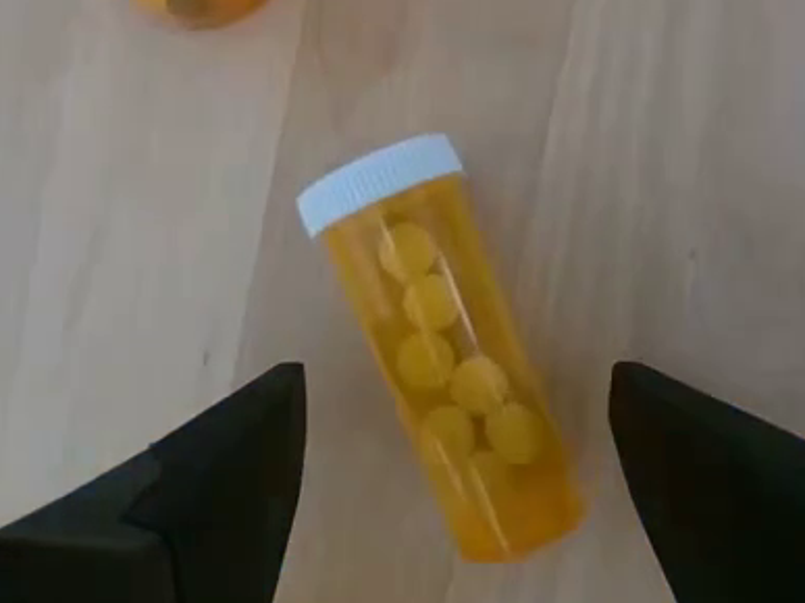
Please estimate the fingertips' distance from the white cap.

0.039 m

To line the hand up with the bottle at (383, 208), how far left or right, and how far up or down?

left: 0.013 m, up: 0.031 m

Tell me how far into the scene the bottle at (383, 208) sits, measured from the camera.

0.099 m

